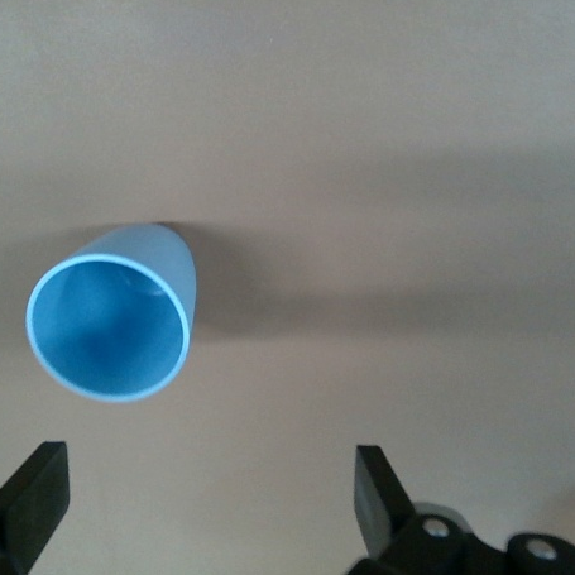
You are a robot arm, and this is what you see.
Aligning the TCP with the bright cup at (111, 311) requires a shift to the left.
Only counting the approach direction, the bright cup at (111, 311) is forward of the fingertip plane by 152 millimeters.
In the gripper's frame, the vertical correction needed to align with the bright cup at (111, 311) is 21 millimeters up.
